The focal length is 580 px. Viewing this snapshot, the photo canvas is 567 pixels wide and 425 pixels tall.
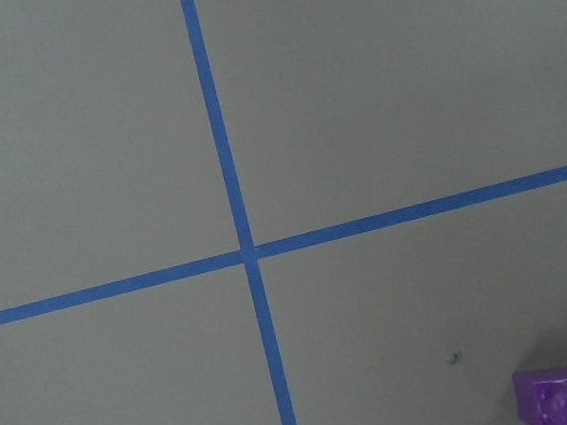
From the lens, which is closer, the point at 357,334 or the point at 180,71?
the point at 357,334

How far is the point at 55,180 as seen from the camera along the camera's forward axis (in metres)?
0.43

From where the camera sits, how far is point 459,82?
0.42m

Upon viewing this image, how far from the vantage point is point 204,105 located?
1.407 ft

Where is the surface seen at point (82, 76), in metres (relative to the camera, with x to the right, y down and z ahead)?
(-0.152, -0.103, 0.437)

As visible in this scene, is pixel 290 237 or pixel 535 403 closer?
pixel 535 403

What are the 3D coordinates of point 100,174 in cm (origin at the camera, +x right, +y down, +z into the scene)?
(-13.6, -2.8, 42.6)

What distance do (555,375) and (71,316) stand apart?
1.080 ft

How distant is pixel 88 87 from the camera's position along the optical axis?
436mm

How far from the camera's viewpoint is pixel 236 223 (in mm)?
416

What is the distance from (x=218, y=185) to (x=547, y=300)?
24.2 cm

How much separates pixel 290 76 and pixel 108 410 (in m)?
0.27

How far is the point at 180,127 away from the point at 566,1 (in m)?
0.29

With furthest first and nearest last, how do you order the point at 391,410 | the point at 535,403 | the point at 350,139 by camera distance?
1. the point at 350,139
2. the point at 391,410
3. the point at 535,403

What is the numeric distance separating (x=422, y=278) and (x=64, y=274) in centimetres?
25.7

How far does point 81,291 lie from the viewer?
416 millimetres

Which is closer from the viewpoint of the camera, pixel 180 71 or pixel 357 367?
pixel 357 367

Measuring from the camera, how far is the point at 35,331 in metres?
0.41

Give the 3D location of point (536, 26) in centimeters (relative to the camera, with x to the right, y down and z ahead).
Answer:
(18.1, -13.3, 42.3)

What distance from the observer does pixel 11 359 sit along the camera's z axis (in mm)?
412

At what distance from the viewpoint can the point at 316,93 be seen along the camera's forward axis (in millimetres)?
425

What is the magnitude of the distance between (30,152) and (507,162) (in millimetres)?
348

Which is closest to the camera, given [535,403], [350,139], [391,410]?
[535,403]
